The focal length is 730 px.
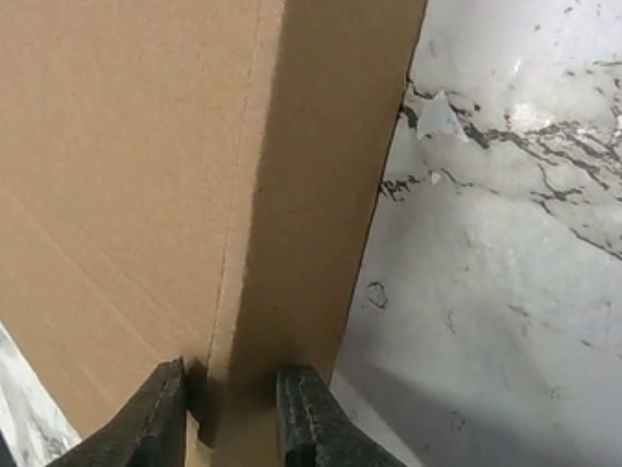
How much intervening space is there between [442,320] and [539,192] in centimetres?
3.1

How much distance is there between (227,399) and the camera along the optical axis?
0.140 metres

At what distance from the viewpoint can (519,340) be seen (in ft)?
0.395

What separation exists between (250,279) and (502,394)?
0.157 feet

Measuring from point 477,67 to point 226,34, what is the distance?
40 mm

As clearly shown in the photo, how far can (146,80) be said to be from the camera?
0.140m

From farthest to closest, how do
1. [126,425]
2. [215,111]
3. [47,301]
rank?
[47,301] → [215,111] → [126,425]

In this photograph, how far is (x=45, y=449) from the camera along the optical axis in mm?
340

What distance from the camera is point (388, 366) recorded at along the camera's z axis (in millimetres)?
145

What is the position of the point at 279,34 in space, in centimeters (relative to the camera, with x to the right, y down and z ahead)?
(-0.5, -2.9, 10.9)

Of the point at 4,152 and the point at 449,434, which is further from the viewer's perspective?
the point at 4,152

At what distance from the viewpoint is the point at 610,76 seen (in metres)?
0.103

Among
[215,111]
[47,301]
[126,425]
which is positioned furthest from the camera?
[47,301]

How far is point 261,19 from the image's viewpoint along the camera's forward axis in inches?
4.37

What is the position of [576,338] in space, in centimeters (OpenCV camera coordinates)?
(4.1, 1.6, 11.2)

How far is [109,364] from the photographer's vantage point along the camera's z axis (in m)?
0.181

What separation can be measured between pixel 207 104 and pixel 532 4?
0.054m

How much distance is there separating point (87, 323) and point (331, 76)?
10.4 cm

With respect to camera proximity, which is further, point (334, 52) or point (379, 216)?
point (379, 216)

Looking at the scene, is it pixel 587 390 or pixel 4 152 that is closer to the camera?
pixel 587 390

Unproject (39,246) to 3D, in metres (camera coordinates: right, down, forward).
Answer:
(-0.078, 0.004, 0.205)

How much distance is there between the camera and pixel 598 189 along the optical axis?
0.348ft
